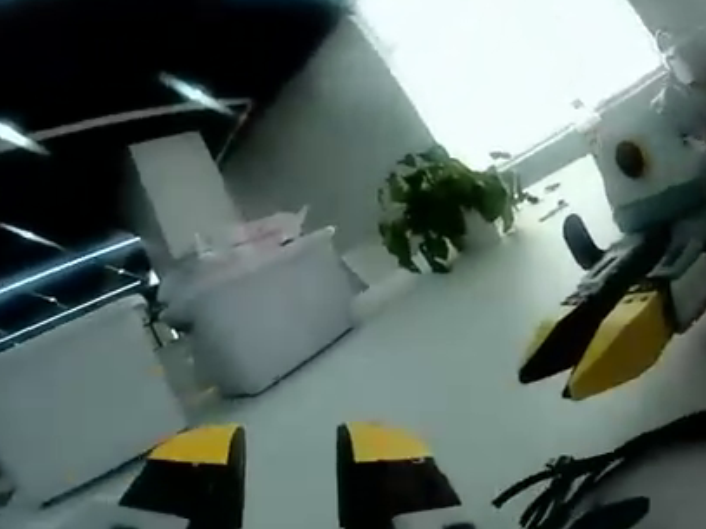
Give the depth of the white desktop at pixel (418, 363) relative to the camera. 0.46 m
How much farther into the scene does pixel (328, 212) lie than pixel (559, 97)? 1.43 m
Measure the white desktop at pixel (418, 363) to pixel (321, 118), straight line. 2.94 m
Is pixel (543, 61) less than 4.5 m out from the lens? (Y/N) Y
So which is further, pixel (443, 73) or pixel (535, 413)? Pixel (443, 73)
